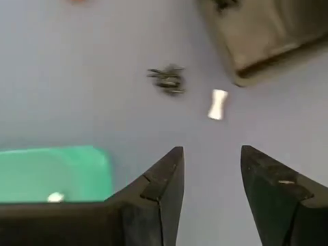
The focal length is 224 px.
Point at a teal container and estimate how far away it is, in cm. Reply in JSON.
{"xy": [34, 173], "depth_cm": 19.5}
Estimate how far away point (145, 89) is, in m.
0.193
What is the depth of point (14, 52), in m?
0.196
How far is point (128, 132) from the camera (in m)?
0.194
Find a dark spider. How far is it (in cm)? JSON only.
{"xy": [167, 78], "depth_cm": 19.0}
